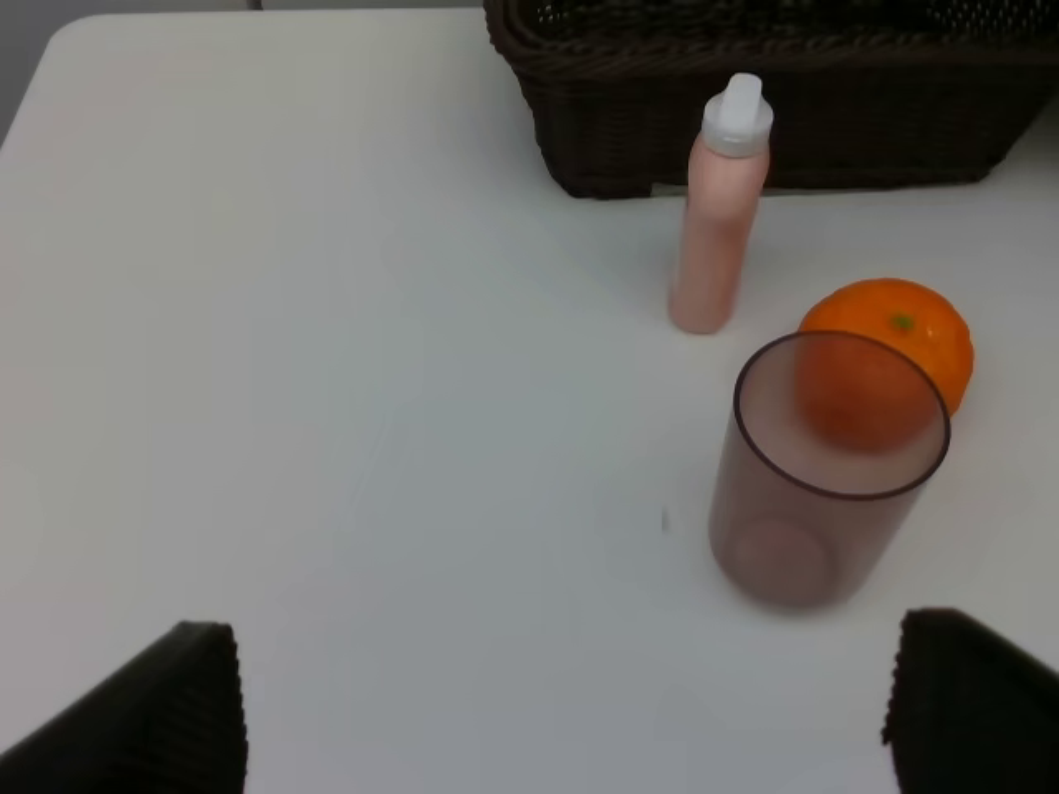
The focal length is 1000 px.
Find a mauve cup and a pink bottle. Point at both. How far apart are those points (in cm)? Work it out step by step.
Mauve cup: pixel (836, 442), depth ≈ 37.9 cm
Pink bottle: pixel (730, 153), depth ≈ 41.2 cm
Difference across the image ≈ 12.1 cm
Depth difference = 41.2 − 37.9 = 3.3 cm
Straight-line distance = √(difference across the image² + depth difference²) = √(12.1² + 3.3²) = 12.5 cm
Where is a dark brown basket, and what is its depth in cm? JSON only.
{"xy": [887, 100], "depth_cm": 48.0}
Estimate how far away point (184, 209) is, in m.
0.534
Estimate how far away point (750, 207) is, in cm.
43.2
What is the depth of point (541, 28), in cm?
57.3
